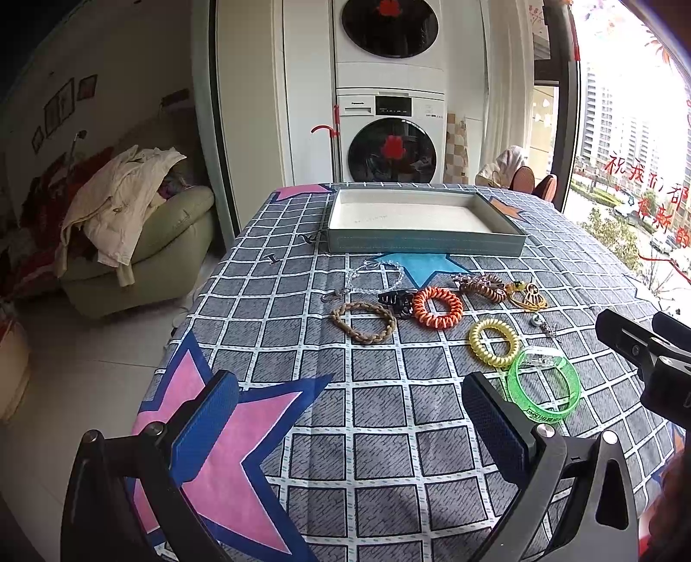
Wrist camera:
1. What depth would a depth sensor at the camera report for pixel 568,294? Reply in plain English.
27.1 cm from the camera.
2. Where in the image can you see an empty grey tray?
426,247
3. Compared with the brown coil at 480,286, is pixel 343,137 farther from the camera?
Yes
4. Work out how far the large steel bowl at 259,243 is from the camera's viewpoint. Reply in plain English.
This photo doesn't show any large steel bowl.
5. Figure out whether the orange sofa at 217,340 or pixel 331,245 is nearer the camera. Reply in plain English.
I don't see the orange sofa anywhere in the frame.
